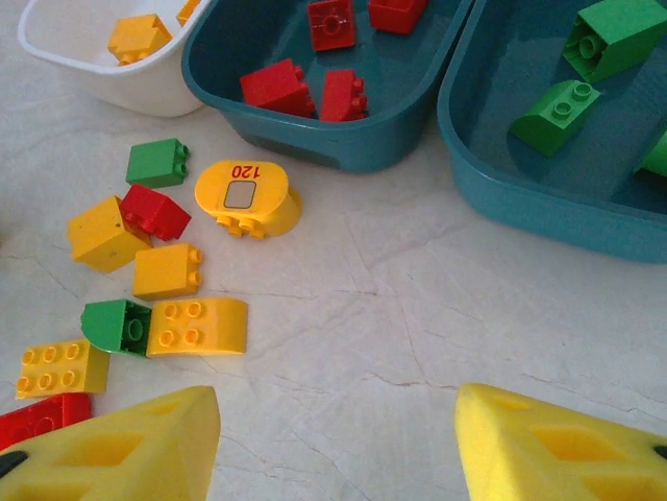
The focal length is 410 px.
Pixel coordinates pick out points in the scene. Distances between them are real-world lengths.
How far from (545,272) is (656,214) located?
70 mm

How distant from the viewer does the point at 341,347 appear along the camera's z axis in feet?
0.78

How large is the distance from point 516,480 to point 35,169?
412 mm

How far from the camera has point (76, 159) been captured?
0.34 metres

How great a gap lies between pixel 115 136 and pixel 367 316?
26.2 cm

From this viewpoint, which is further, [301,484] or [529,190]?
[301,484]

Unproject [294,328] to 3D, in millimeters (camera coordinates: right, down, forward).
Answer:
(-20, 46, 246)

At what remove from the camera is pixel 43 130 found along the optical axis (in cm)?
36.3

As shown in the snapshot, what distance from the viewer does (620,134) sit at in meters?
0.24

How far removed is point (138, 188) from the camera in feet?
0.89

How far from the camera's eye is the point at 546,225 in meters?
0.21

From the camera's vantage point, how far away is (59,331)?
0.924ft

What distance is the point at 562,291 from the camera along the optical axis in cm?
22.1

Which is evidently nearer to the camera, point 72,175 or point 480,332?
point 480,332

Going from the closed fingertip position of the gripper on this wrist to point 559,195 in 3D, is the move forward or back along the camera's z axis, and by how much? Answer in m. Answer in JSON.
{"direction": "forward", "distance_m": 0.081}

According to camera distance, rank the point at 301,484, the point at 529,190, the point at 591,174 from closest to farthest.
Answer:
the point at 529,190, the point at 301,484, the point at 591,174

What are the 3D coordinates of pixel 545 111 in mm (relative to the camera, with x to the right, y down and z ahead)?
(122, -79, 228)

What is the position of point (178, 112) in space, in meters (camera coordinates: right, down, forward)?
(-0.117, -0.109, 0.318)

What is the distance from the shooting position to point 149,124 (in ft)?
1.10

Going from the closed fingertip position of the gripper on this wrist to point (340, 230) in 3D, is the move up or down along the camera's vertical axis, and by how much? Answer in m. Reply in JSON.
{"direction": "up", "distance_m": 0.049}

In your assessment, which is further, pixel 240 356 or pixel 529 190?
pixel 240 356

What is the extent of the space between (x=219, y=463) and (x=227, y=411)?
0.03 m

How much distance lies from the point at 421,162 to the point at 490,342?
0.12 metres

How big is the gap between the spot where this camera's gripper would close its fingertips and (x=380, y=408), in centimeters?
13.8

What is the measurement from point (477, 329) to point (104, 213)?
0.803 feet

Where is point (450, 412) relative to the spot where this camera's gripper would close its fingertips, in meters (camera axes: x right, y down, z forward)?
(0.062, 0.048, 0.119)

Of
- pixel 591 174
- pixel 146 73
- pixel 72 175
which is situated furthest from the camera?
pixel 72 175
